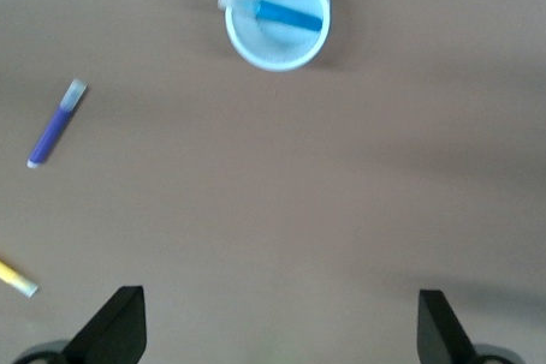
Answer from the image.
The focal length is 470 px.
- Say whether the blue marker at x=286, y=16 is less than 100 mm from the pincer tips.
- nope
